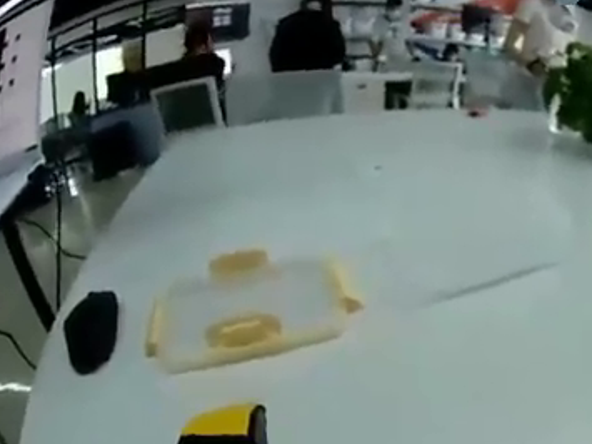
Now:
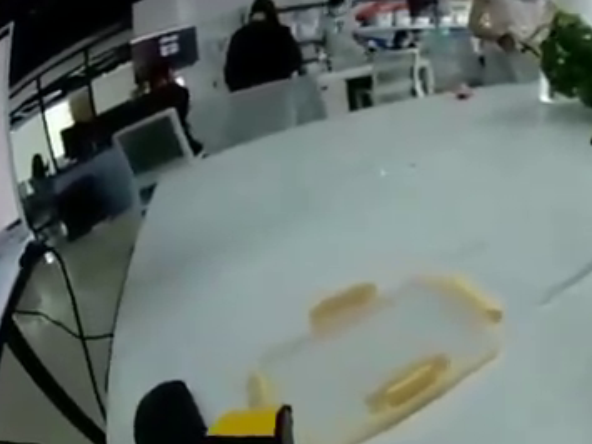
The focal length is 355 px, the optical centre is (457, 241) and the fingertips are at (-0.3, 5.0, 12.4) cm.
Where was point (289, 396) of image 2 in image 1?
[172, 322]
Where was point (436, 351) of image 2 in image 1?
[273, 313]
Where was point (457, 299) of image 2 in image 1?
[331, 283]
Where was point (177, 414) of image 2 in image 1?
[102, 319]
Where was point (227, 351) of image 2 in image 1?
[154, 279]
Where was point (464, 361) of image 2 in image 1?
[302, 332]
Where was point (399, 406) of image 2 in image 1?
[232, 348]
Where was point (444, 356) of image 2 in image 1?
[278, 319]
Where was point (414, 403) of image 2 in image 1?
[247, 351]
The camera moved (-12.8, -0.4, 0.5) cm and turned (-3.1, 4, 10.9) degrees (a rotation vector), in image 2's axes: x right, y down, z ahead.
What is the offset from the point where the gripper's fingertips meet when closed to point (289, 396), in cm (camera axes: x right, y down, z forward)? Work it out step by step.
Match in image 1: (172, 322)
Lens distortion: too large to triangulate
Depth by eye ≈ 21.9 cm
Right of the camera ≈ -12.2 cm
Down from the camera ≈ 11.3 cm
Offset = (right, down, depth) - fingertips = (-12.2, 11.3, 21.9) - (-0.3, 5.0, 12.4) = (-11.9, 6.3, 9.5) cm
Between the fingers? no
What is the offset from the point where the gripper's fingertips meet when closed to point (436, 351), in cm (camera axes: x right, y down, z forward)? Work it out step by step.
Match in image 1: (273, 313)
Lens distortion: too large to triangulate
Depth by eye ≈ 25.6 cm
Right of the camera ≈ -1.6 cm
Down from the camera ≈ 8.2 cm
Offset = (right, down, depth) - fingertips = (-1.6, 8.2, 25.6) - (-0.3, 5.0, 12.4) = (-1.3, 3.2, 13.2) cm
Between the fingers? no
